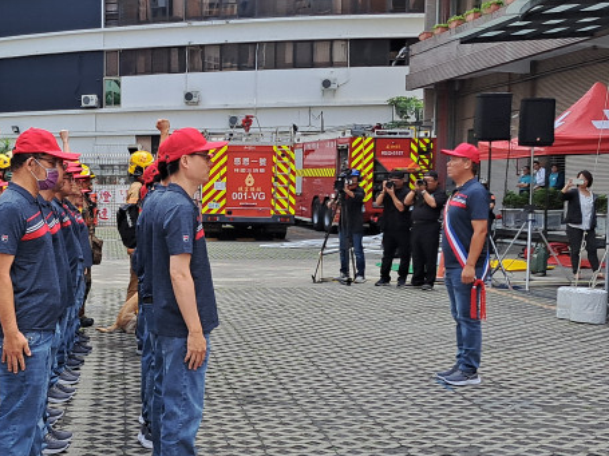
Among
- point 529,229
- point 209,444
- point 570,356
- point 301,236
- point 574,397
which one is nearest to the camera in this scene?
point 209,444

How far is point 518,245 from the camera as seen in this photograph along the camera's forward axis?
69.6 ft

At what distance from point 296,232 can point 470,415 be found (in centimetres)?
2617

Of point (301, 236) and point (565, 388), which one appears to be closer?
point (565, 388)

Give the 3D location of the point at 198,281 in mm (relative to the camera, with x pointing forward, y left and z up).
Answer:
(5187, 554, -280)

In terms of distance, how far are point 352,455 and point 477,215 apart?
10.5ft

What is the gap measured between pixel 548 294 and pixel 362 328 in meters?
5.17

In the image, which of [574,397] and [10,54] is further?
[10,54]

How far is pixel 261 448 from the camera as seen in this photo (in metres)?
6.59

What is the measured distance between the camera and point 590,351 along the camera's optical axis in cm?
1088

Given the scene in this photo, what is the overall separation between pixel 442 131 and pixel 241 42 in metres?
18.8

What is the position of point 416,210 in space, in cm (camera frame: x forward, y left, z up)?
(1684, -183, 28)

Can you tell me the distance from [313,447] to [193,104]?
44695mm

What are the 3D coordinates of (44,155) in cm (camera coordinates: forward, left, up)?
(495, 131, 37)

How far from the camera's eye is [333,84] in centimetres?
4902

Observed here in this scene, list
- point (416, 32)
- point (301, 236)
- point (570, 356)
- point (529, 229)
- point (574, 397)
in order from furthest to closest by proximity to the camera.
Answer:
point (416, 32), point (301, 236), point (529, 229), point (570, 356), point (574, 397)

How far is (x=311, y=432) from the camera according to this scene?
7049mm

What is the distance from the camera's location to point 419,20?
48.6m

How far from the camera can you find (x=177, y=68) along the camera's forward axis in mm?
50584

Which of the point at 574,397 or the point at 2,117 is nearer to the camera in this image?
the point at 574,397

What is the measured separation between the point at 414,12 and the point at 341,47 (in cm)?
377

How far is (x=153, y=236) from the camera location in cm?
523

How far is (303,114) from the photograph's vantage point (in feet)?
163
